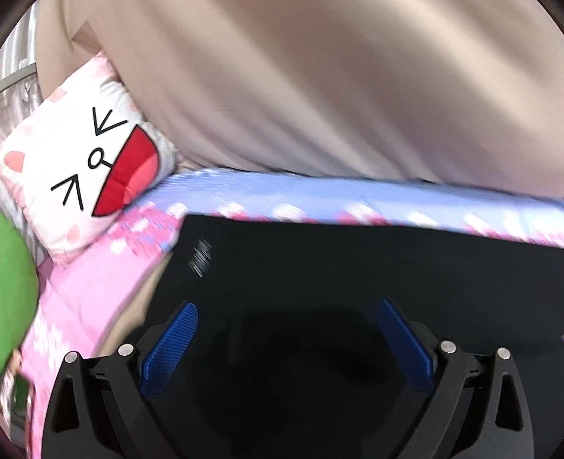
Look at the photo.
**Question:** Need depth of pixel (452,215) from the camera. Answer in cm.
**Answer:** Depth: 28 cm.

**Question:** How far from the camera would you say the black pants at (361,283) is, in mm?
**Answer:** 208 mm, roughly.

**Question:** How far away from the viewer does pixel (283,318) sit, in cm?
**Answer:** Around 19 cm.

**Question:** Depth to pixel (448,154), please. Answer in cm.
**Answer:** Looks like 25 cm.

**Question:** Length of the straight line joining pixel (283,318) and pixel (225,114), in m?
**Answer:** My estimate is 0.30 m.

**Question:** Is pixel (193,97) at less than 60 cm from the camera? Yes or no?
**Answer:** Yes.

